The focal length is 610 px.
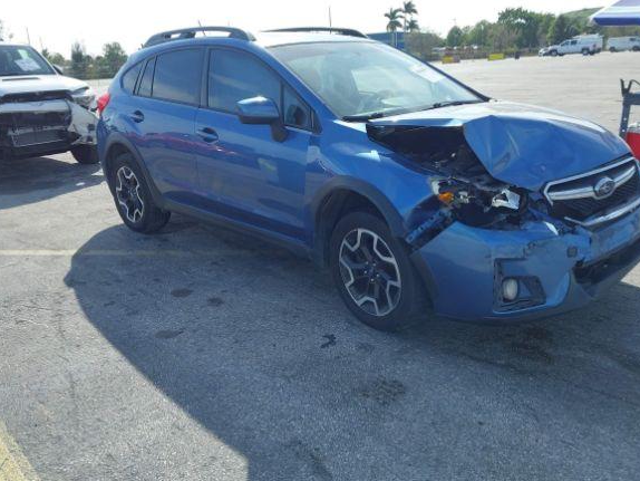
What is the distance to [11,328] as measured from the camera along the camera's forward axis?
13.7 feet

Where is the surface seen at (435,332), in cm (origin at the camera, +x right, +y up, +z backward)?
(71, -56, -376)

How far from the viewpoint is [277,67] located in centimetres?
420

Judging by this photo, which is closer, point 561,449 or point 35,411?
point 561,449

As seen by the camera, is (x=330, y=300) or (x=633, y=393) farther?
(x=330, y=300)

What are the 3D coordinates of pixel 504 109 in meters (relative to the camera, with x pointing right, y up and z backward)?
(1.20, 0.85, -3.96)

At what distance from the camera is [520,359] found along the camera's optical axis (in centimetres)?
339

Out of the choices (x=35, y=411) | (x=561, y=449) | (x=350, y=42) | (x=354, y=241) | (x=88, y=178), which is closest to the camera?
(x=561, y=449)

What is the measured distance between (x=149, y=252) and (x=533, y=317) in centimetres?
356

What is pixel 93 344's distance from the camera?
388 cm

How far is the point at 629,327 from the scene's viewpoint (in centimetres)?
364

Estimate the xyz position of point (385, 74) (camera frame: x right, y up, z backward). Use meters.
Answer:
(0.50, 1.26, -4.63)

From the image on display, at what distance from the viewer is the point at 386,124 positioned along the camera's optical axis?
363 cm

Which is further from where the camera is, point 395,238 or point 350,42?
point 350,42

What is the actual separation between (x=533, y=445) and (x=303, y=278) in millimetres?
2370

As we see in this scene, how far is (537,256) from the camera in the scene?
3.07 meters

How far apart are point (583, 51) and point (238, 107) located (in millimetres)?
72999

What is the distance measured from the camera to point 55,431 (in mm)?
3018

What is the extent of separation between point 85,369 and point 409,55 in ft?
11.6

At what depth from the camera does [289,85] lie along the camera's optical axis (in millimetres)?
4106

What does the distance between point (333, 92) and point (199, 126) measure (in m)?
1.20

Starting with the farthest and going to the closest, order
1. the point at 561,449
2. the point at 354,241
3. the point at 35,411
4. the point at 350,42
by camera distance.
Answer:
the point at 350,42 > the point at 354,241 > the point at 35,411 > the point at 561,449

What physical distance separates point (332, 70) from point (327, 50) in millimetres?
298
